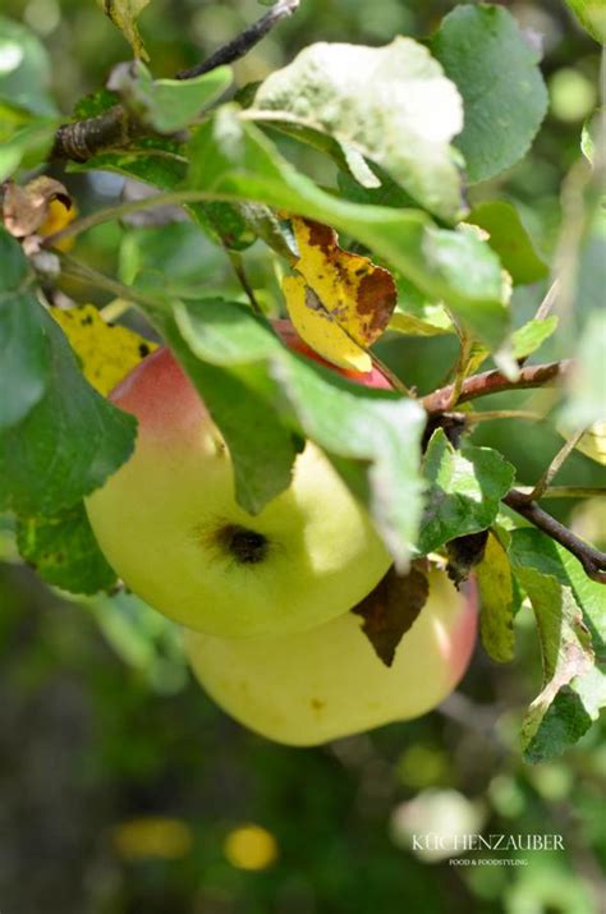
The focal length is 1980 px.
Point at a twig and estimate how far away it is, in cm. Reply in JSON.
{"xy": [496, 384], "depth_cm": 48.3}
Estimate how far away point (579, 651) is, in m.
0.482
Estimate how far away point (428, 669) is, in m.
0.573
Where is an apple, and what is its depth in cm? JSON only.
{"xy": [214, 533], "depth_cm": 47.5}
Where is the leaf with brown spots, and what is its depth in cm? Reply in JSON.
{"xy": [336, 297], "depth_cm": 47.4}
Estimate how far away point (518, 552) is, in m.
0.496
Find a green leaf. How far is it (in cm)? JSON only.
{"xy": [373, 226], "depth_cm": 38.7}
